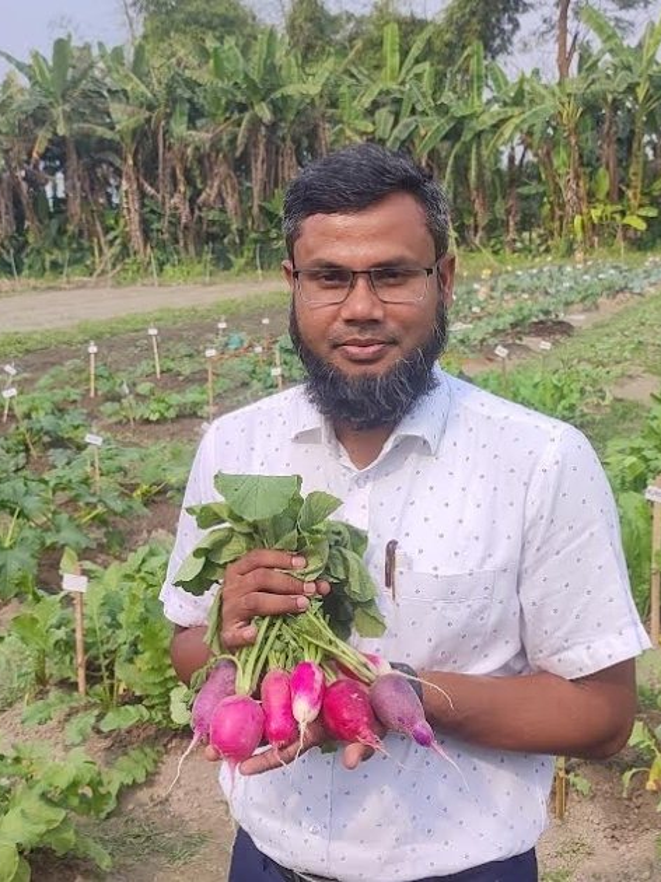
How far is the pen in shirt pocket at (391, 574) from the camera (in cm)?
159.5
